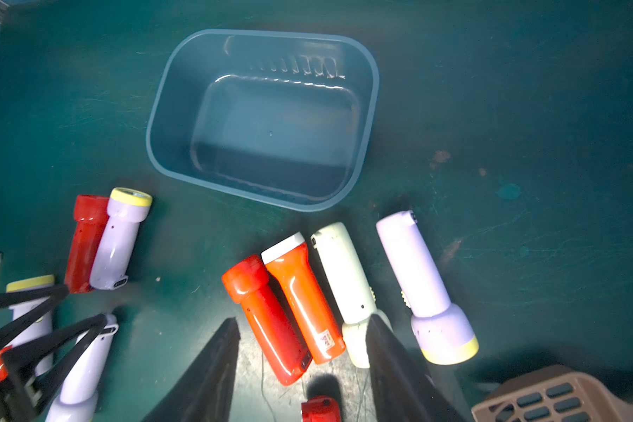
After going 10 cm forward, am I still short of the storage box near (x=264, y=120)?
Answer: yes
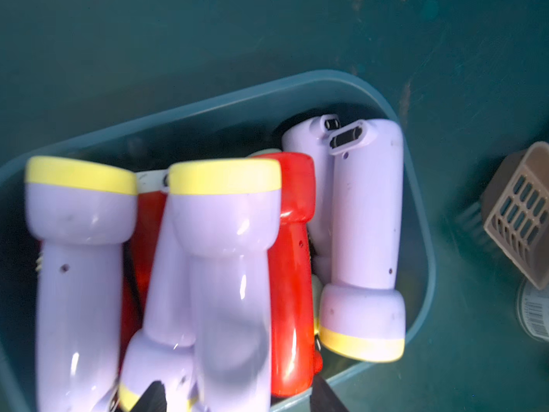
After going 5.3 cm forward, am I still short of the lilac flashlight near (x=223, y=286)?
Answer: no
